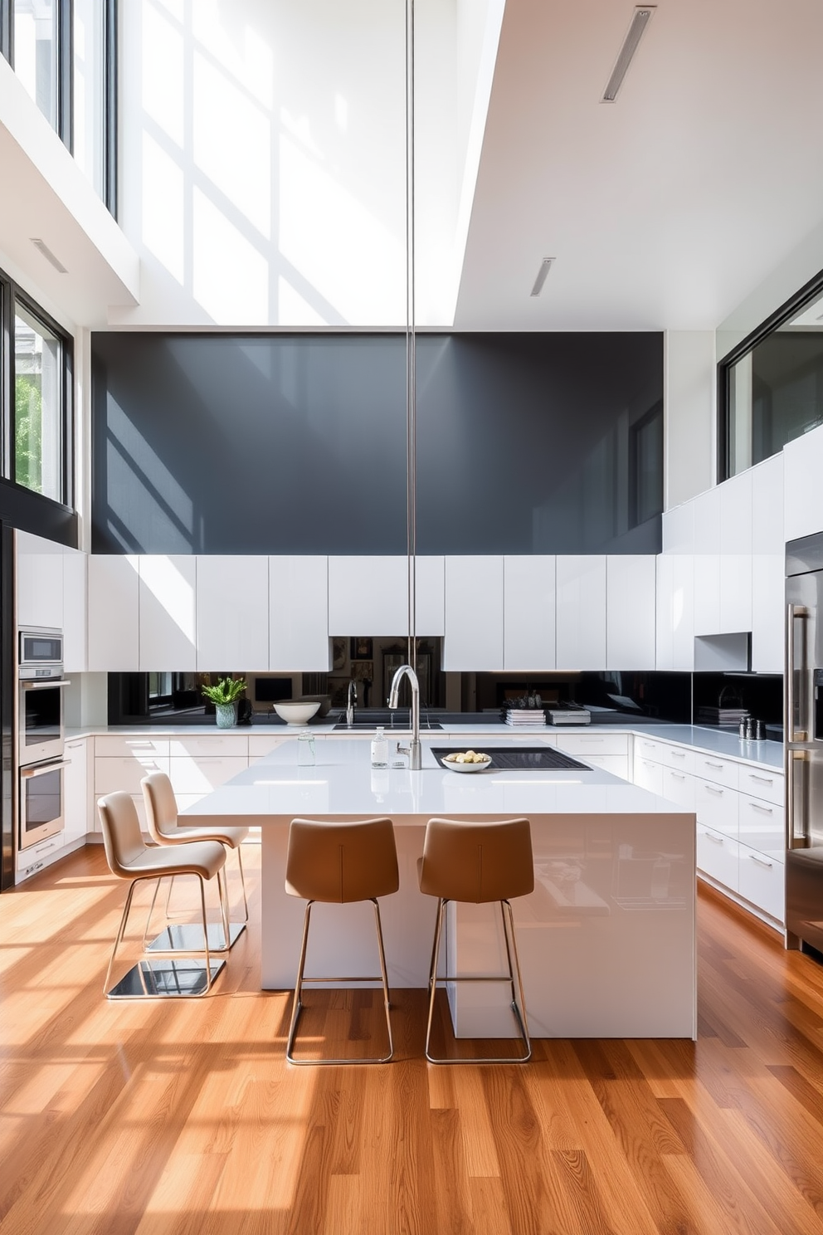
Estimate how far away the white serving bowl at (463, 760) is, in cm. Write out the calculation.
Opposite edges: (441, 760), (491, 760)
True size ≈ 22.1 cm
Size in the image = 491 − 441 = 50 px
Focal length ≈ 800 px
Depth = focal length × true size / size in the image = 800 × 22.1 / 50 = 353.6 cm
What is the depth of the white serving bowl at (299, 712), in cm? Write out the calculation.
Opposite edges: (273, 707), (320, 706)
True size ≈ 35.4 cm
Size in the image = √((320 − 273)² + (707 − 706)²) = 47 px
Depth = focal length × true size / size in the image = 800 × 35.4 / 47 = 602.6 cm
